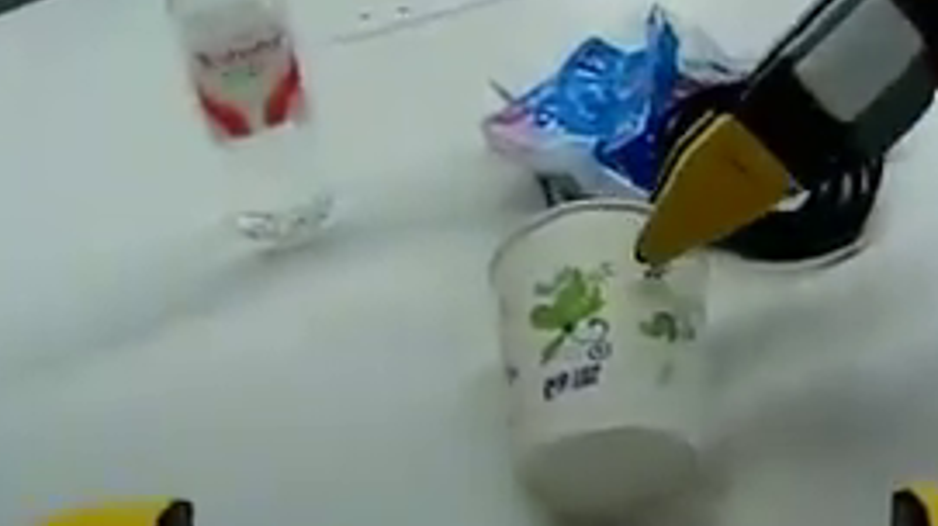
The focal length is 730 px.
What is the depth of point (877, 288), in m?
0.281
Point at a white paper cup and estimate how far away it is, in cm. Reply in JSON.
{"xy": [607, 347], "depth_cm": 19.7}
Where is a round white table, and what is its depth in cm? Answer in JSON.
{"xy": [278, 503], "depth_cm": 21.8}
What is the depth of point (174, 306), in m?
0.306
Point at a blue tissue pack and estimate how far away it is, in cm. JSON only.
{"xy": [600, 95], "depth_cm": 35.9}
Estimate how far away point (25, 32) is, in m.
0.758
